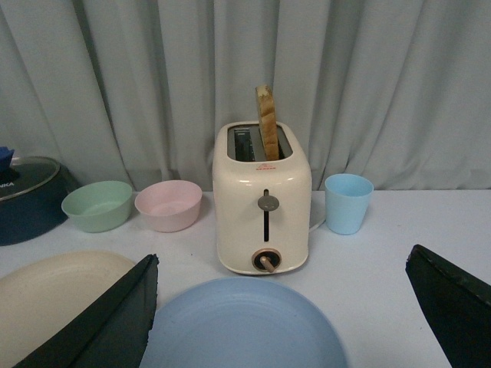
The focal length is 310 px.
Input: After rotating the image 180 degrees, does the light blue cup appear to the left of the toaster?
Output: yes
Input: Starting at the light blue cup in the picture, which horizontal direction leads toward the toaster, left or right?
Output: left
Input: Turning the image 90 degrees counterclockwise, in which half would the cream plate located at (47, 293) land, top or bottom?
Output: bottom
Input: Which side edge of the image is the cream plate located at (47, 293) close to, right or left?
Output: left
